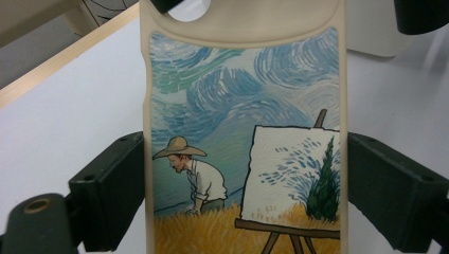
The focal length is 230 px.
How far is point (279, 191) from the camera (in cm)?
8.6
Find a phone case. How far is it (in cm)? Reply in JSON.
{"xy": [245, 130], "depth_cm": 8.9}
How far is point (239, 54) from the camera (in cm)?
9.1
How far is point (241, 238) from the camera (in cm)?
8.6
